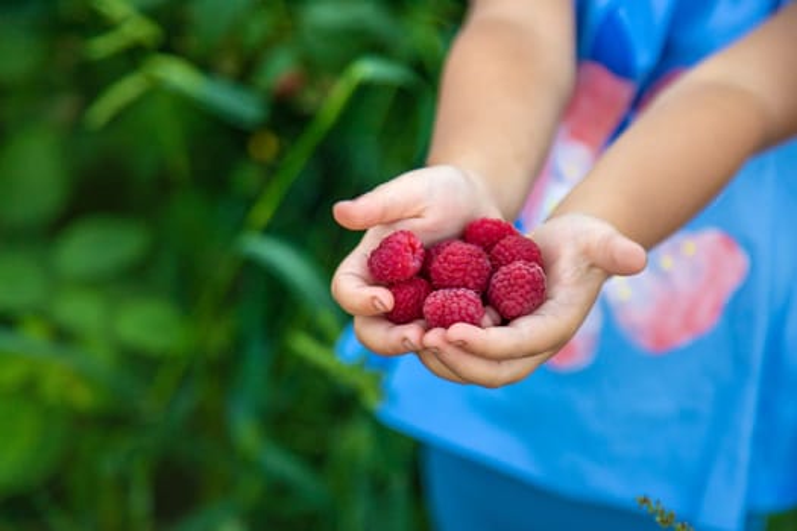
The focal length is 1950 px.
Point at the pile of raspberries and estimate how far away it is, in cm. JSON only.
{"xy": [460, 275], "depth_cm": 70.7}
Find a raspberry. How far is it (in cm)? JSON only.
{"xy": [453, 308], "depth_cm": 68.4}
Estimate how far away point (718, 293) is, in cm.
79.1
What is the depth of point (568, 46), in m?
0.822
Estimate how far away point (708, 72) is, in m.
0.779
